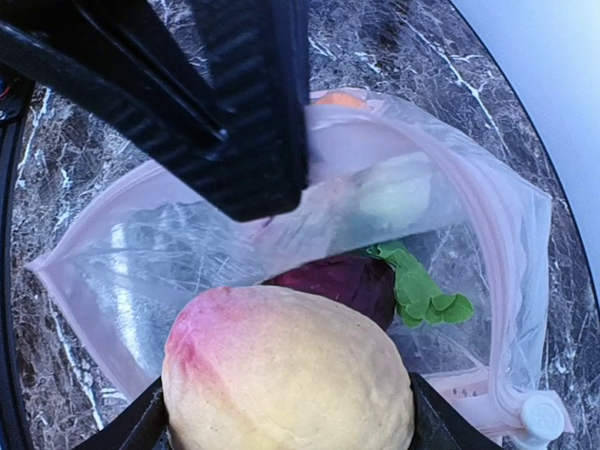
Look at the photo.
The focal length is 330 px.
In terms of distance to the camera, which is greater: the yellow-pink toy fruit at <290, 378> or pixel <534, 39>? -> Pixel <534, 39>.
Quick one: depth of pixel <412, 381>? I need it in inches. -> Approximately 3.3 inches.
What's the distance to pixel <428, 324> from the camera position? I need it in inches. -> Approximately 11.3 inches.
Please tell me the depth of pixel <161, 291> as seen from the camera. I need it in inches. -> Approximately 10.8 inches.
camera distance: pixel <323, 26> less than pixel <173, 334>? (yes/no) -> No.
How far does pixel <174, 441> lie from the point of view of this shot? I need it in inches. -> Approximately 2.7 inches.
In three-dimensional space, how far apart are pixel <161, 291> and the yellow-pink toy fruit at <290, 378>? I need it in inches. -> Approximately 9.6 inches.
